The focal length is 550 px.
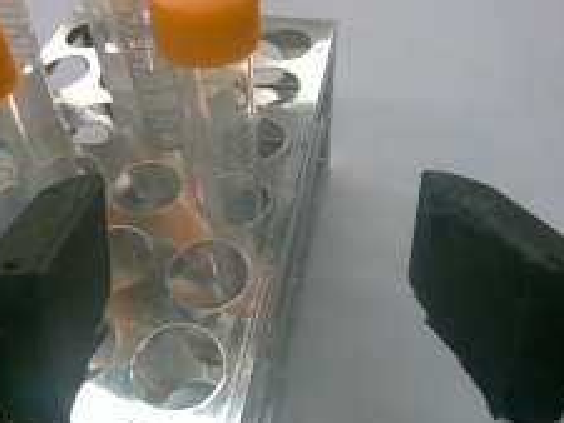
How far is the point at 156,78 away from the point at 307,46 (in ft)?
0.223

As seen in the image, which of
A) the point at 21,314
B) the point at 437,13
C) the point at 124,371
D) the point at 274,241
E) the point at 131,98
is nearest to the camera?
the point at 21,314

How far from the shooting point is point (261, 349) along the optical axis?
117 mm

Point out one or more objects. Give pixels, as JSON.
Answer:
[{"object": "rack", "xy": [294, 281]}]

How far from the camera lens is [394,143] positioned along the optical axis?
26.2 centimetres

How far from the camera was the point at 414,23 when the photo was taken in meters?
0.322

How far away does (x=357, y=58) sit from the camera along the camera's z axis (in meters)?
0.302

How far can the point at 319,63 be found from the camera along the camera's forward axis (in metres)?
0.179

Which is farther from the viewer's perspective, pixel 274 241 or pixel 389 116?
pixel 389 116

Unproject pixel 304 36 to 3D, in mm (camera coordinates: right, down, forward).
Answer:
(7, -60, 188)

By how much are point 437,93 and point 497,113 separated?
3.0cm

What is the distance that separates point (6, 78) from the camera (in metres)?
0.096

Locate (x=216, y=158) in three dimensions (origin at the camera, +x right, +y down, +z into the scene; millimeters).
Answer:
(-15, -12, 124)

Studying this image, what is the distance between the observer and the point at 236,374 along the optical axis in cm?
11.1

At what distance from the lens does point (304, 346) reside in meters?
0.197

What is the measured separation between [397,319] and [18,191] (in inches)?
5.68

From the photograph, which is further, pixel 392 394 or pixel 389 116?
pixel 389 116

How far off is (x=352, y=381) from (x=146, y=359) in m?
0.096
